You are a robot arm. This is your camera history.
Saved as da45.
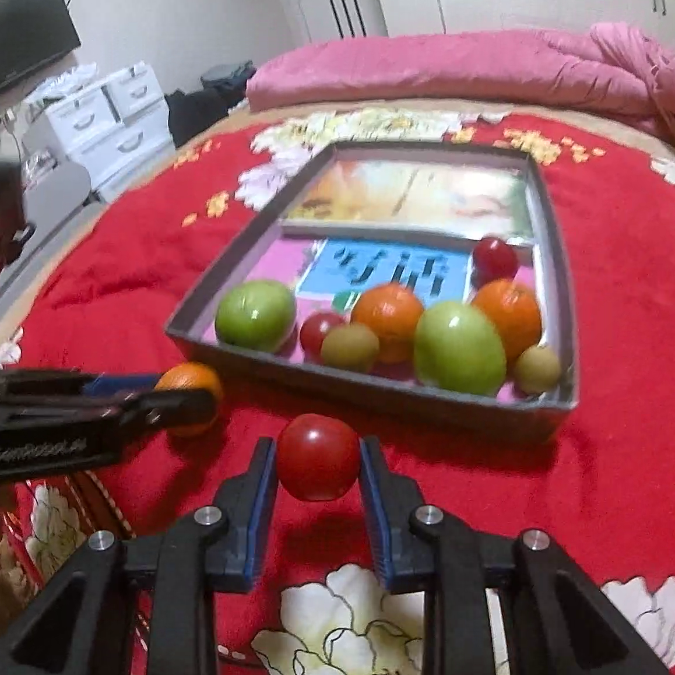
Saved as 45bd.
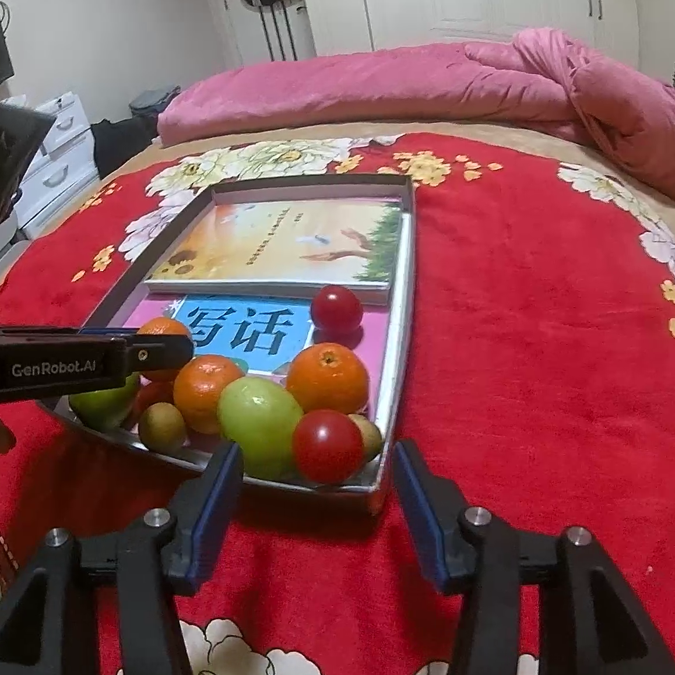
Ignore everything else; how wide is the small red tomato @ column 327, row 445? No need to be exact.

approximately 3 cm

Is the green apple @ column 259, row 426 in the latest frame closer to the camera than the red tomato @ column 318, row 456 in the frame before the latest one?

no

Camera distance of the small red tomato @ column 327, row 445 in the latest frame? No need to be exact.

approximately 13 cm

